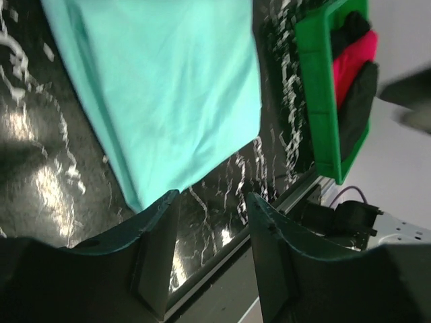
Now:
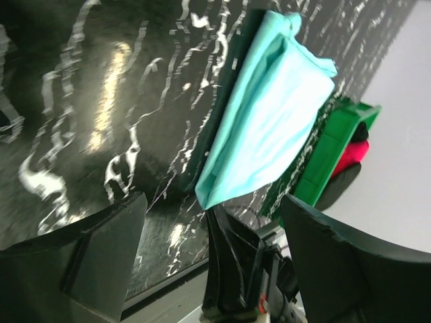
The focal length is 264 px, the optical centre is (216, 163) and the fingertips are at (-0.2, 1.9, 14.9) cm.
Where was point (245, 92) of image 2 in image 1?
[91, 83]
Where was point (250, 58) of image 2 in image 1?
[59, 43]
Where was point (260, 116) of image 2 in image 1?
[135, 95]
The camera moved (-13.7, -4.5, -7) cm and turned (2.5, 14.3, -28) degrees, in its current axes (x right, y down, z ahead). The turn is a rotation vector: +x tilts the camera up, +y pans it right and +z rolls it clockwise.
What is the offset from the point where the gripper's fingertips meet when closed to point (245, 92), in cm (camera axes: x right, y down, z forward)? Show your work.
Match in image 1: (91, 83)
Lens distortion: small
Corrected for the turn = (91, 83) rotated by (-2.5, -14.3, 28) degrees = (64, 13)
Shift in x = 64 - 245 = -181 px
Pixels from centre = 64 - 216 = -152 px
Depth = (focal length · move right - pixels from centre · move ahead) / shift = (264 · (-13.7) - (-152) · (-7)) / (-181) = (-3616.8 - 1064) / (-181) = -4680.8 / (-181) = 25.9 cm
Right of the camera = (x - centre x) · depth / focal length = (245 - 216) · 25.9 / 264 = 2.8 cm
Down from the camera = (y - centre y) · depth / focal length = (92 - 163) · 25.9 / 264 = -7.0 cm
From the fingertips = (right, down, depth) - fingertips = (2.8, -7.0, 25.9) - (-0.2, 1.9, 14.9) = (3.0, -8.9, 11.0) cm
Is that point where the fingertips would close? no
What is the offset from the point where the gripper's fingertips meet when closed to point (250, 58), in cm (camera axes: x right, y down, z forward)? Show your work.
Match in image 1: (59, 43)
Lens distortion: small
Corrected for the turn = (59, 43) rotated by (-2.5, -14.3, 28) degrees = (52, -47)
Shift in x = 52 - 250 = -198 px
Pixels from centre = 52 - 216 = -164 px
Depth = (focal length · move right - pixels from centre · move ahead) / shift = (264 · (-13.7) - (-164) · (-7)) / (-198) = (-3616.8 - 1148) / (-198) = -4764.8 / (-198) = 24.1 cm
Right of the camera ≈ 3.1 cm
Down from the camera ≈ -9.8 cm
From the fingertips = (right, down, depth) - fingertips = (3.1, -9.8, 24.1) - (-0.2, 1.9, 14.9) = (3.3, -11.7, 9.2) cm
Is that point where the fingertips would close? no
